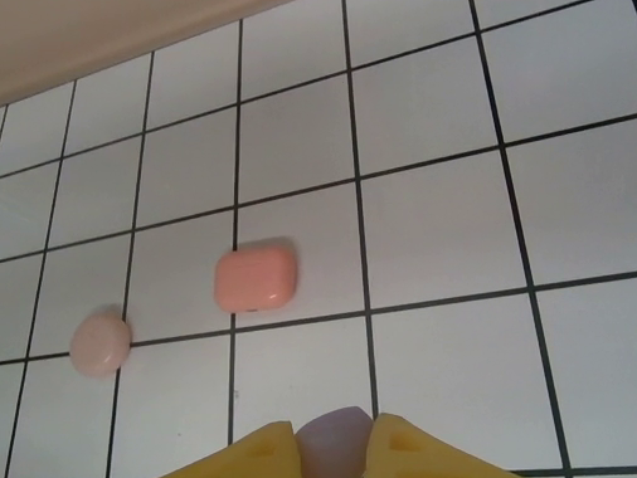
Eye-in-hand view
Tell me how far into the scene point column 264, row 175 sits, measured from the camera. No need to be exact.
Roughly 39 centimeters from the viewpoint.
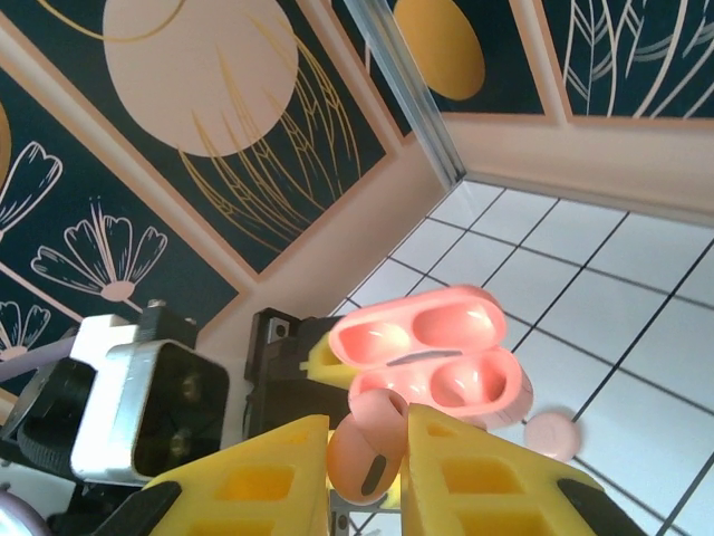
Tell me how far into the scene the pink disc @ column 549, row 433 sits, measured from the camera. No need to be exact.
Roughly 41 centimeters from the viewpoint.
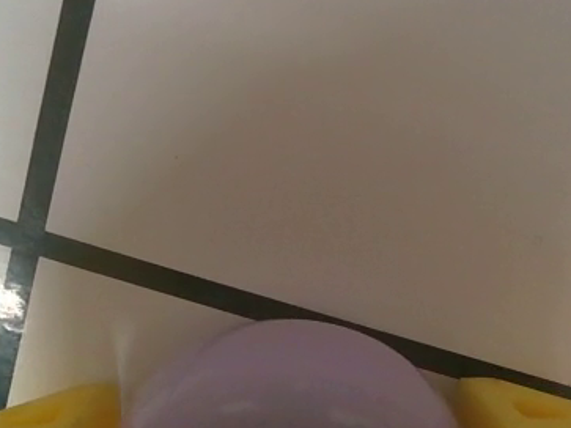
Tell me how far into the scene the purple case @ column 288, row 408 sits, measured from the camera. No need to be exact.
Roughly 8 centimeters from the viewpoint.
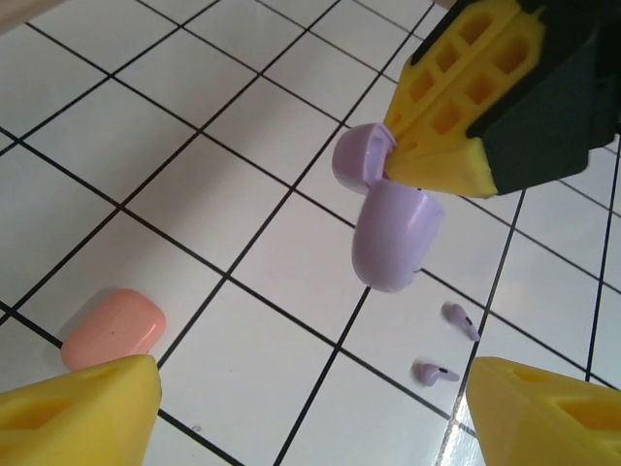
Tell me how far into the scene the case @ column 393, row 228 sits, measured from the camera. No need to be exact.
Roughly 11 centimeters from the viewpoint.
